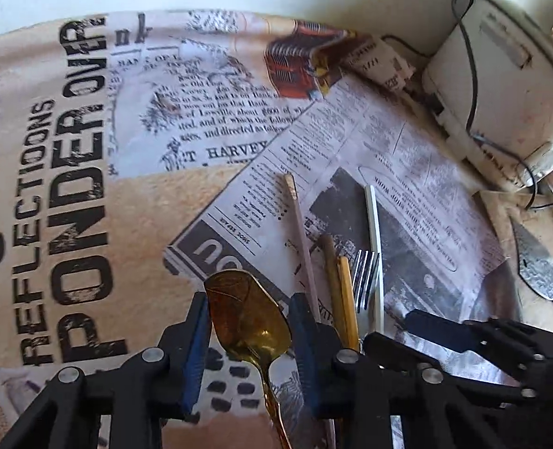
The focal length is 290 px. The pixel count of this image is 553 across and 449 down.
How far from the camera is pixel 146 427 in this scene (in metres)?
0.048

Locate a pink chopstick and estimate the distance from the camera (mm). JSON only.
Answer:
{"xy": [302, 237], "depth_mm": 192}

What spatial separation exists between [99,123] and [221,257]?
5.56 inches

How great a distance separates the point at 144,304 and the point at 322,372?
0.110 metres

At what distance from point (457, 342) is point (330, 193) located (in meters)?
0.143

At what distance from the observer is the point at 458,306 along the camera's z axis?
0.216 metres

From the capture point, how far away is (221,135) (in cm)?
20.8

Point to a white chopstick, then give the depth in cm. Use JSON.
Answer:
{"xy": [374, 246], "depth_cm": 20.3}

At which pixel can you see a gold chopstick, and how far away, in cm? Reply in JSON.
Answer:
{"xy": [346, 298], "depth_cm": 17.2}

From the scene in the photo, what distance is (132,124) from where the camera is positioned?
0.189 meters

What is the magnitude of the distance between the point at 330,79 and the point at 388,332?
10.47 inches

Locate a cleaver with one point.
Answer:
(535, 260)

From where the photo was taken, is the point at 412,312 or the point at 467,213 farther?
the point at 467,213

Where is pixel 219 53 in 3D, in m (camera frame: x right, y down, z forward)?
(-0.055, -0.178, 0.257)

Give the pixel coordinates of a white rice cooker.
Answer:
[517, 83]

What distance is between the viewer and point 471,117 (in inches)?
8.62

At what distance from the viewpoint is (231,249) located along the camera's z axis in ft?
0.565

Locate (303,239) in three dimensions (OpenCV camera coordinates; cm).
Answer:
(1.8, 1.0, 19.2)

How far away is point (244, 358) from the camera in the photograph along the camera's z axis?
111mm

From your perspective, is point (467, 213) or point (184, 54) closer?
point (184, 54)

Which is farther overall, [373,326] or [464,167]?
[464,167]

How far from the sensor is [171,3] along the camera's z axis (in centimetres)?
20.0

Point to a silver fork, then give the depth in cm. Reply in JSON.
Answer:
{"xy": [365, 274], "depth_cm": 18.9}
